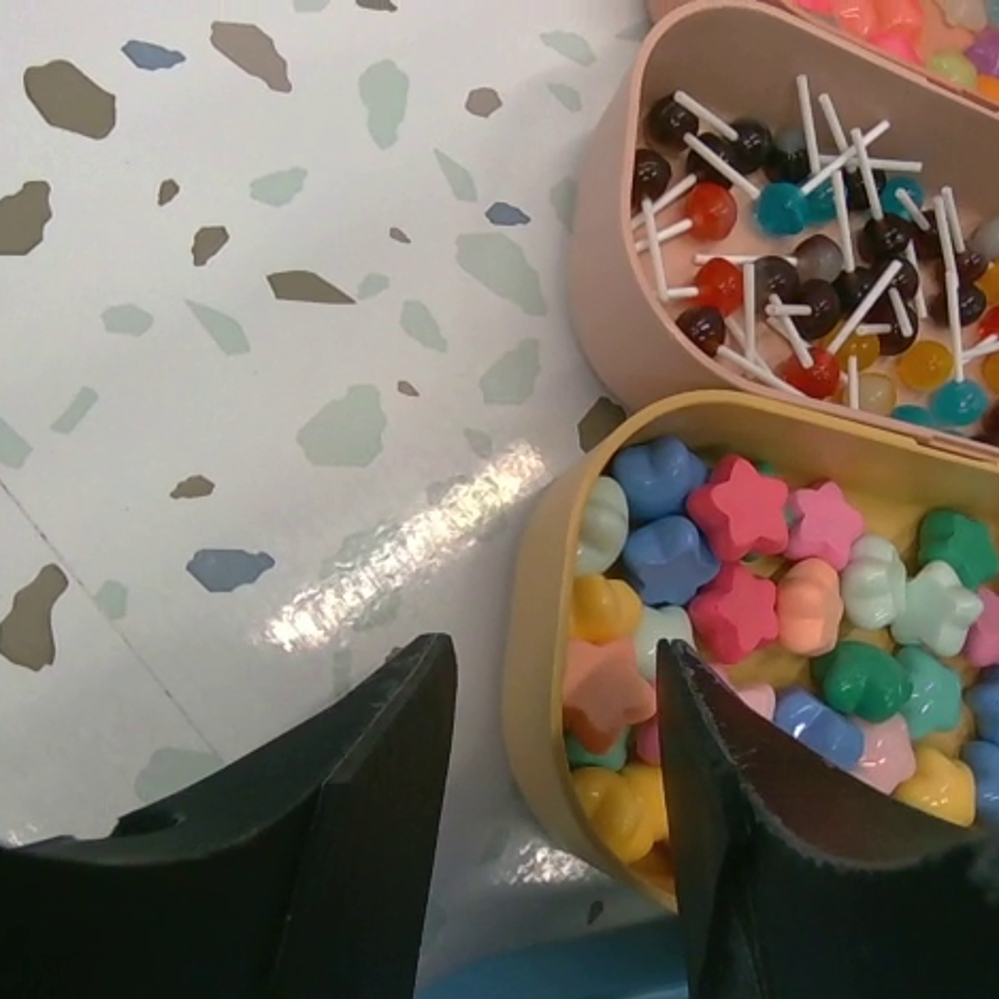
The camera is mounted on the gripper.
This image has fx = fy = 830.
If this photo were cropped to just its right half, would most of the candies survive the crop? Yes
Suppose the image is mirrored so that its left and right trade places. Is the candies then on the left or right side? Left
